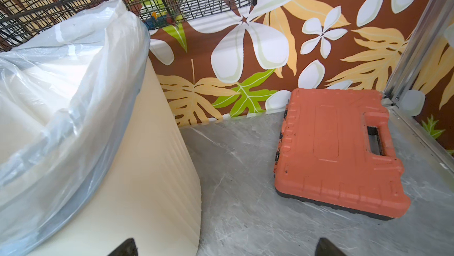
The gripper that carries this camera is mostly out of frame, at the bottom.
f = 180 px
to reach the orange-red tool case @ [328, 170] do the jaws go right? Yes
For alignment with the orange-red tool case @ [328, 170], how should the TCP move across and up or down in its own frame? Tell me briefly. Move 17.8 cm to the right and 8.0 cm down.
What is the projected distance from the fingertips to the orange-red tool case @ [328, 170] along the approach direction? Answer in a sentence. Only counting the approach direction, the orange-red tool case @ [328, 170] is forward of the fingertip plane by 19.4 cm.
